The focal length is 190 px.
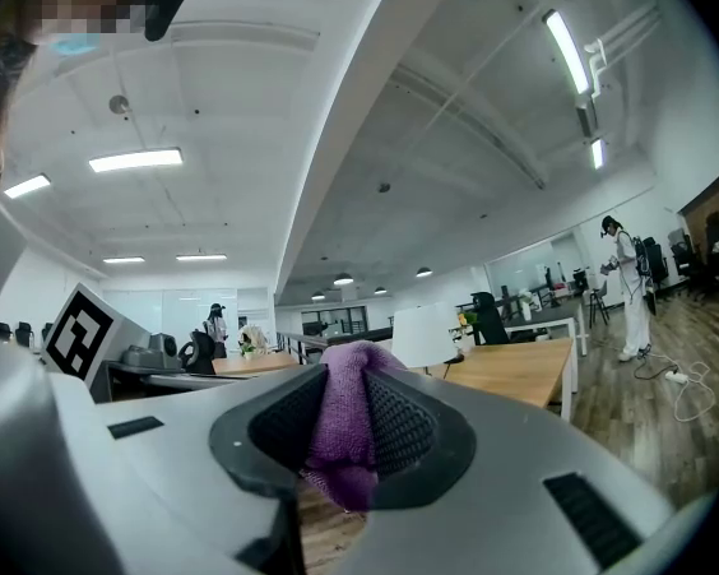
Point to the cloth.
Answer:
[347, 421]

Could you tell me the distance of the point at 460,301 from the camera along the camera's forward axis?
6638mm

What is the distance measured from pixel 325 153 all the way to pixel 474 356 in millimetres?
1686

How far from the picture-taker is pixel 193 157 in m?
1.989

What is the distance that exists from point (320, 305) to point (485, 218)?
6.317 metres

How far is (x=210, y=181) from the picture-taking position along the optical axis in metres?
2.635

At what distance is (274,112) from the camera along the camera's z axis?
179.2 cm

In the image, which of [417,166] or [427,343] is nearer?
[427,343]

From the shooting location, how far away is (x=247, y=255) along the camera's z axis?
5291 mm

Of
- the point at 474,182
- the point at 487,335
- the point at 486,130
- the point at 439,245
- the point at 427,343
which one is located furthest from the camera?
the point at 439,245

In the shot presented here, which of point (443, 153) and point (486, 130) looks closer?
point (486, 130)

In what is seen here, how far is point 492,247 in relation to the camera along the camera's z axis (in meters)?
5.529

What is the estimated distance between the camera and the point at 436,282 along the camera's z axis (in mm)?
7316

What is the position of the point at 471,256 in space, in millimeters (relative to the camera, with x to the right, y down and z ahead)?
(3899, -1007, 6205)

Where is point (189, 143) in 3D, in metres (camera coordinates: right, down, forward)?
(-2.469, -2.081, 1.724)

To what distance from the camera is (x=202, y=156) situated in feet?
6.704

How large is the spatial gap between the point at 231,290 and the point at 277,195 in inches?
127.32

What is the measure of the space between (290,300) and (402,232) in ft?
14.416

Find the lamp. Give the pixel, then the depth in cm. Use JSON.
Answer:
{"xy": [423, 335], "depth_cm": 56.6}
